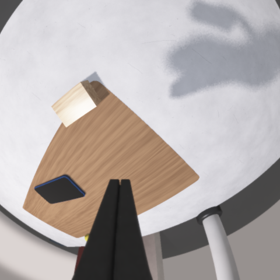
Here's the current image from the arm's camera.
[request] Estimate the true distance between the phone seen at (59, 189) and the block seen at (76, 102). No need to be exact. Tell me briefly.
[reply] ~226 mm
[request] Let me know the depth of the spot at (193, 150). No need to be exact. Answer in a sentence.
[reply] I'd estimate 231 mm.
[request] As seen in the photo, which lies farther from the camera: the block seen at (76, 102) or the spot at (158, 137)? Answer in a sentence.
[reply] The more distant is the spot at (158, 137).
[request] hey which is further back, the phone seen at (59, 189) or the spot at (256, 66)
Answer in a sentence.
[reply] That would be the phone seen at (59, 189).
